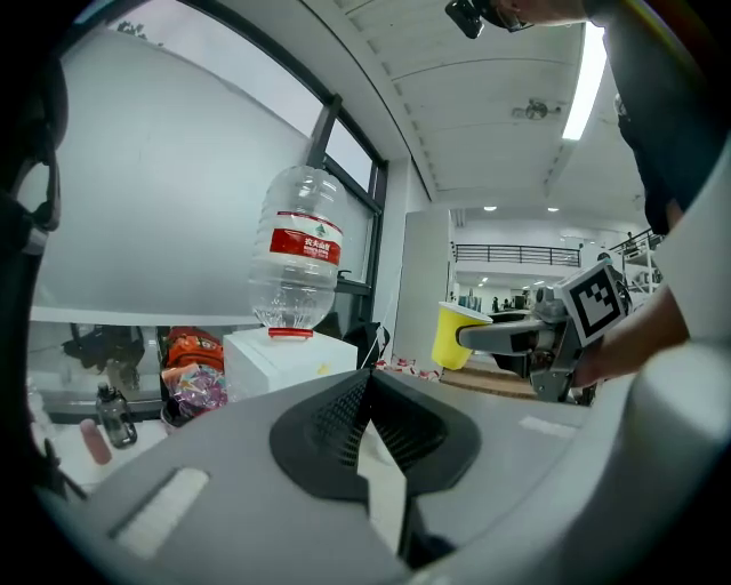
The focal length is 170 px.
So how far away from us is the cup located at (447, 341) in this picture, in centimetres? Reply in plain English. The cup located at (447, 341) lies at roughly 19.0 cm from the camera.
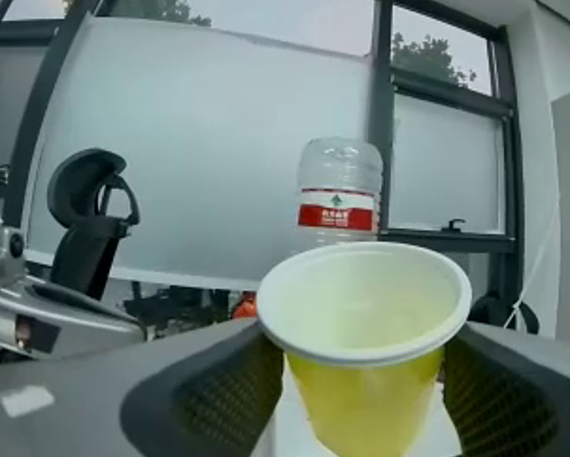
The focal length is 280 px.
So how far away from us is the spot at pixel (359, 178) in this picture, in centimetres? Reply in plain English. The spot at pixel (359, 178) lies at roughly 68.7 cm from the camera.
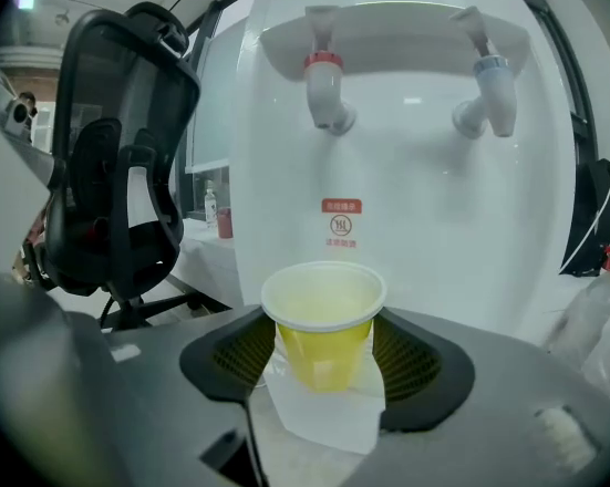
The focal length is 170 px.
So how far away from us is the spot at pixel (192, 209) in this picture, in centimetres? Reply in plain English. The spot at pixel (192, 209) lies at roughly 121.3 cm from the camera.
